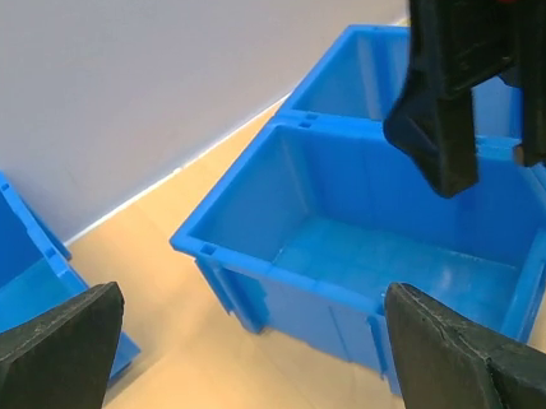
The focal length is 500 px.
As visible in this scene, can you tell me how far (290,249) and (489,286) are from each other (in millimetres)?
178

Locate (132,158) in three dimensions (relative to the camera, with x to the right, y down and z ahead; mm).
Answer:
(-165, -53, 590)

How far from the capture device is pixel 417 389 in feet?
0.39

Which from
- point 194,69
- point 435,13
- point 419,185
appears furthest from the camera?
point 194,69

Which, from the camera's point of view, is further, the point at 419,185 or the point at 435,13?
the point at 419,185

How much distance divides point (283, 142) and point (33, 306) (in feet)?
1.03

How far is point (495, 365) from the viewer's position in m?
0.08

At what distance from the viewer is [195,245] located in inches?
14.27

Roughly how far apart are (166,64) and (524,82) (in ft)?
1.43

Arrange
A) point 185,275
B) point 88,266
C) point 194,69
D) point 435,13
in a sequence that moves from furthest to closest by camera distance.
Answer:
point 194,69, point 88,266, point 185,275, point 435,13

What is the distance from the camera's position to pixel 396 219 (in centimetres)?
44.0

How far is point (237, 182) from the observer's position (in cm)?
40.6

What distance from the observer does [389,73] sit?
539 mm

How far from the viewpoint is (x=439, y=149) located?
0.22m

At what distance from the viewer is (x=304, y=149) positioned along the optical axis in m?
0.44

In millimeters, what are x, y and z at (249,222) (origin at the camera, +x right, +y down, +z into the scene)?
(-20, 16, 430)

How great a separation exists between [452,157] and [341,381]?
216 mm

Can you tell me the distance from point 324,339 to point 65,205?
0.35 m

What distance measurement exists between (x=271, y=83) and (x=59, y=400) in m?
0.58

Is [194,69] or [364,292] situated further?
[194,69]

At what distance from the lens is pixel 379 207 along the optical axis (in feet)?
1.45

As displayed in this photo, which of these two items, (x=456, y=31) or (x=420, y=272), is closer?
(x=456, y=31)

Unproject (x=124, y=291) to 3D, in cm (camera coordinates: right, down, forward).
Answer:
(-15.1, 8.8, 50.2)
